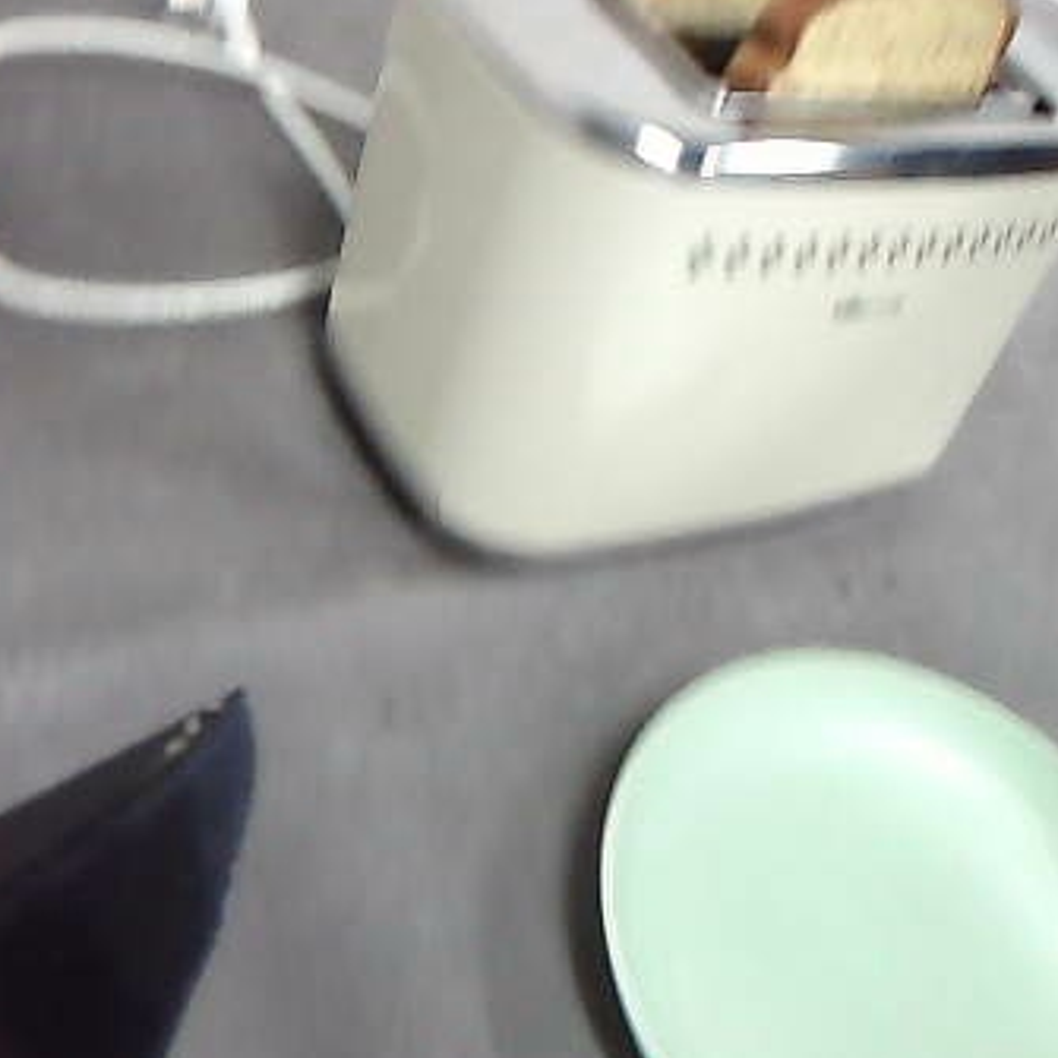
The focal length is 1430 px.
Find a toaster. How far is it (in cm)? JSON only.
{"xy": [645, 301], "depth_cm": 42.6}
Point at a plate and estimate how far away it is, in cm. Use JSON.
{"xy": [914, 974], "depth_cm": 43.2}
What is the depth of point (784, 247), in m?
0.436
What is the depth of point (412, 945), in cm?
39.3
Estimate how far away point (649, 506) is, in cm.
50.3
